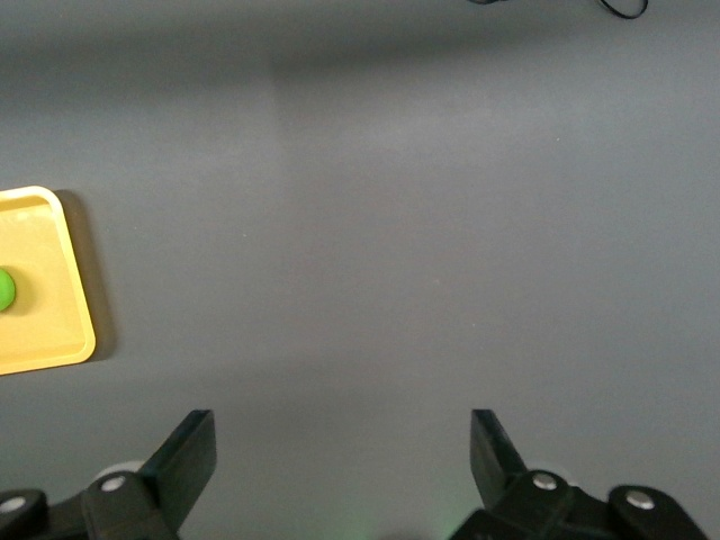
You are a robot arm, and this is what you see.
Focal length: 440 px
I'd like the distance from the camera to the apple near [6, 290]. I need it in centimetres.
approximately 64.0 centimeters
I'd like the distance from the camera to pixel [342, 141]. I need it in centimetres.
approximately 62.4 centimeters
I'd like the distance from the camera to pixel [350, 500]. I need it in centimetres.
approximately 70.8 centimeters
